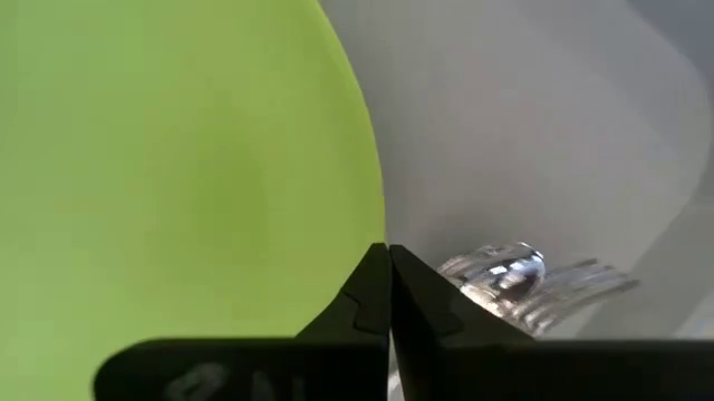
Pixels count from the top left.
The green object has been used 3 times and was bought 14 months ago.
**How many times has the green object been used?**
The green object has been used 3 times.

**Which object lies further away from the lens, the spot at pixel x=382, y=316 or the spot at pixel x=311, y=52?**
The spot at pixel x=311, y=52.

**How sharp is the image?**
The image is rather soft and blurry, with little fine detail on most things.

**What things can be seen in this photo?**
A large lime green object with a curved edge, some shiny silver cutlery including what looks like a fork, a smooth grey surface, and black gripper fingers.

**In this picture, how far from the camera is the spot at pixel x=316, y=312 in meters? A rough figure will do.**
0.14 meters.

**Report the point-to-point distance between the point at x=499, y=269 and the spot at pixel x=311, y=52. In meters, please. A rough figure will do.**
0.10 meters.

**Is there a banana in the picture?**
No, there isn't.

**What is the distance between the camera and the point at x=499, y=269 in meters? A rough figure will do.**
0.13 meters.

